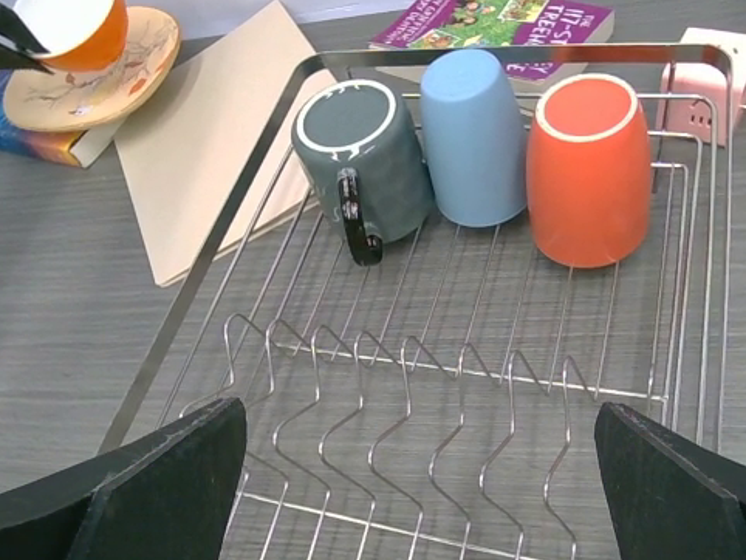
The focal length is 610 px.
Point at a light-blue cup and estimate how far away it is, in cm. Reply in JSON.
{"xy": [474, 130], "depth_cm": 39.0}
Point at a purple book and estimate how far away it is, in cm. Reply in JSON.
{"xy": [497, 10], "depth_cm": 58.3}
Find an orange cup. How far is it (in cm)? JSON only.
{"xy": [592, 169], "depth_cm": 35.0}
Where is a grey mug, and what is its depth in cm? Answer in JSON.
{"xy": [366, 149], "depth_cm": 39.7}
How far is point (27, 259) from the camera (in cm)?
58.7
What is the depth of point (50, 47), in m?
0.568
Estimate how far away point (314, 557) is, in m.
0.385
